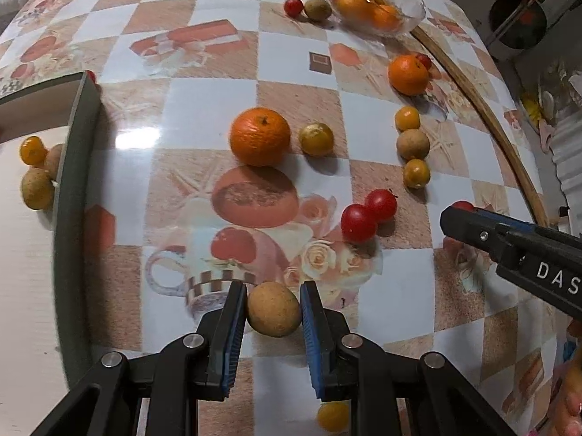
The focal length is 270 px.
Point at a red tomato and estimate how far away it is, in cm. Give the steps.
Location: (358, 223)
Endpoints: (351, 204), (363, 241)
Size in the image = √((363 − 351)² + (241 − 204)²) = 39 px
Physical size ≈ 2.3 cm
Distance = focal length × physical size / size in the image = 270 × 2.3 / 39 = 15.9 cm
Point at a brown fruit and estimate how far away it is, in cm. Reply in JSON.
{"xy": [411, 143], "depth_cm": 17.4}
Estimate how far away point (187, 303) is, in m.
0.144
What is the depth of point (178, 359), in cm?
6.6
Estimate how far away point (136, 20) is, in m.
0.189
